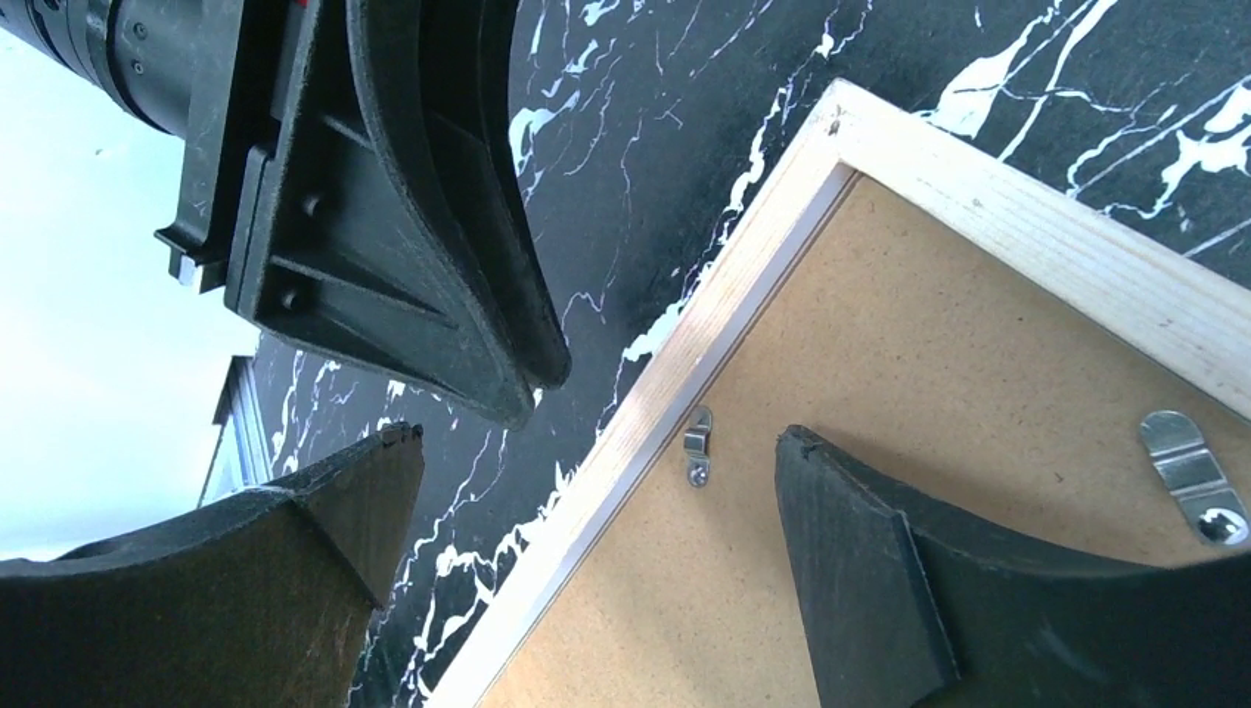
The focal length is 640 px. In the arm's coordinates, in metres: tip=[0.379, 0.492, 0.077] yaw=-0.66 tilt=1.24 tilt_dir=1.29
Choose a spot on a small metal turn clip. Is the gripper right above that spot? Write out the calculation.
Small metal turn clip: at (697, 441)
Spot straight below the gripper: (707, 443)
Gap right in the image ≈ -0.003 m
Gap up in the image ≈ 0.000 m
Image right, in the arm's axes = (cos(yaw), sin(yaw)) = (cos(-0.66), sin(-0.66)) = (0.790, -0.613)
Image up, in the arm's axes = (-sin(yaw), cos(yaw)) = (0.613, 0.790)
Move = gap right × image right + gap up × image up = -0.003 × (0.790, -0.613) + 0.000 × (0.613, 0.790) = (-0.002, 0.002) m
Target = tip + move = (0.379, 0.492) + (-0.002, 0.002) = (0.377, 0.494) m
Distance to move = √((-0.002)² + 0.002²) = 0.003 m
Lined up (within 0.02 m)? 0.003 < 0.02, so yes
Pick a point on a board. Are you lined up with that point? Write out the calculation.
Board: at (961, 397)
Spot straight below the gripper: (707, 443)
Gap right in the image ≈ 0.066 m
Gap up in the image ≈ 0.006 m
Image right, in the arm's axes = (cos(yaw), sin(yaw)) = (cos(-0.66), sin(-0.66)) = (0.790, -0.613)
Image up, in the arm's axes = (-sin(yaw), cos(yaw)) = (0.613, 0.790)
Move = gap right × image right + gap up × image up = 0.066 × (0.790, -0.613) + 0.006 × (0.613, 0.790) = (0.056, -0.036) m
Target = tip + move = (0.379, 0.492) + (0.056, -0.036) = (0.435, 0.456) m
Distance to move = √(0.056² + (-0.036)²) = 0.067 m
Lined up (within 0.02 m)? 0.067 ≥ 0.02, so no
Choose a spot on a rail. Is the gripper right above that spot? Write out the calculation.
Rail: at (1033, 238)
Spot straight below the gripper: (707, 443)
Gap right in the image ≈ 0.086 m
Gap up in the image ≈ 0.031 m
Image right, in the arm's axes = (cos(yaw), sin(yaw)) = (cos(-0.66), sin(-0.66)) = (0.790, -0.613)
Image up, in the arm's axes = (-sin(yaw), cos(yaw)) = (0.613, 0.790)
Move = gap right × image right + gap up × image up = 0.086 × (0.790, -0.613) + 0.031 × (0.613, 0.790) = (0.087, -0.028) m
Target = tip + move = (0.379, 0.492) + (0.087, -0.028) = (0.466, 0.464) m
Distance to move = √(0.087² + (-0.028)²) = 0.091 m
Lined up (within 0.02 m)? 0.091 ≥ 0.02, so no
